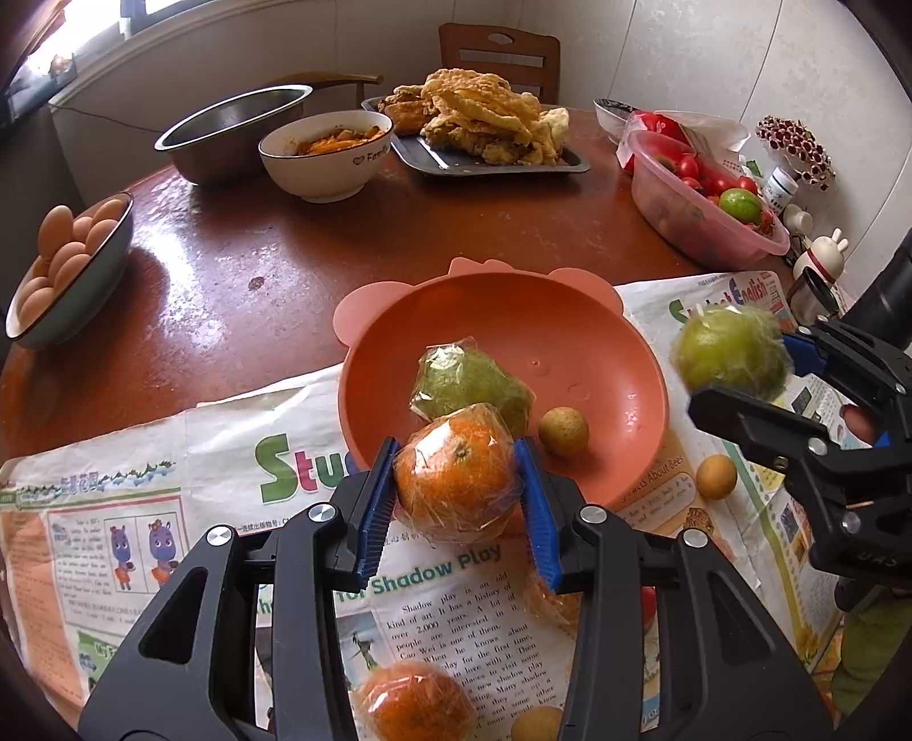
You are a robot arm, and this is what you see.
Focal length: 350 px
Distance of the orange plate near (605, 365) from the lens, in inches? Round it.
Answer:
7 inches from the camera.
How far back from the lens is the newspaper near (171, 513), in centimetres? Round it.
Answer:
12 centimetres, roughly.
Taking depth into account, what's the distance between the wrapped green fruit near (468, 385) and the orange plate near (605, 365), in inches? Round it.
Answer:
About 4 inches apart.
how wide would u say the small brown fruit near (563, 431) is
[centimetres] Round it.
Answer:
2 centimetres, roughly.
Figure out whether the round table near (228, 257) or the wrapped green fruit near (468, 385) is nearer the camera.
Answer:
The wrapped green fruit is closer.
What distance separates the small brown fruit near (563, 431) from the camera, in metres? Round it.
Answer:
It's roughly 0.15 metres from the lens.
